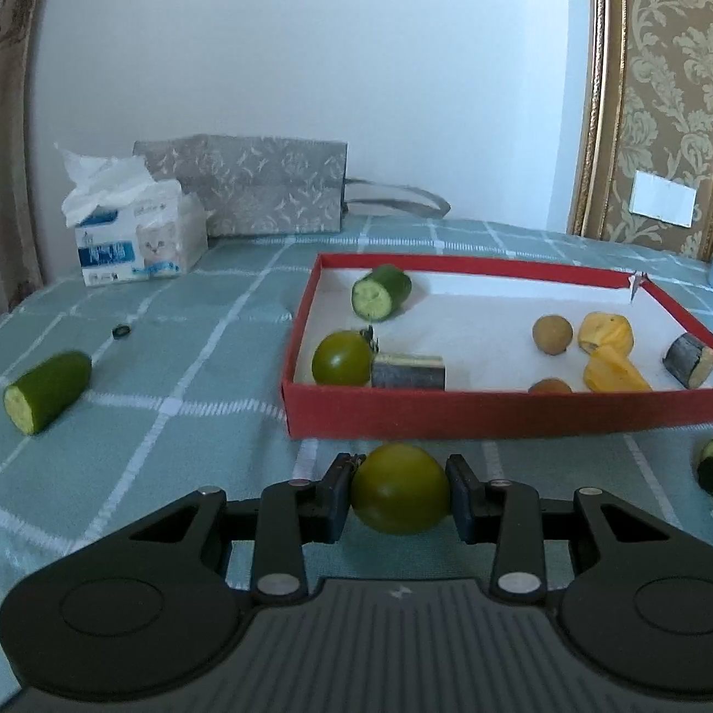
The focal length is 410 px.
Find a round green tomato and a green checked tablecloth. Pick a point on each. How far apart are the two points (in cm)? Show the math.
Round green tomato: pixel (399, 487), depth ≈ 12.6 cm
Green checked tablecloth: pixel (185, 439), depth ≈ 18.8 cm
Gap in the image plane ≈ 11.0 cm
Depth gap = 18.8 - 12.6 = 6.2 cm
Straight-line distance = √(gap in the image plane² + depth gap²) = √(11.0² + 6.2²) = 12.6 cm
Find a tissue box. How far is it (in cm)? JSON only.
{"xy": [140, 241], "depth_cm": 33.4}
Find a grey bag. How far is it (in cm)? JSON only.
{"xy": [249, 186], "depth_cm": 44.7}
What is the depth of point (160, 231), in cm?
33.6
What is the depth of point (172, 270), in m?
0.36
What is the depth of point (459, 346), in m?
0.28
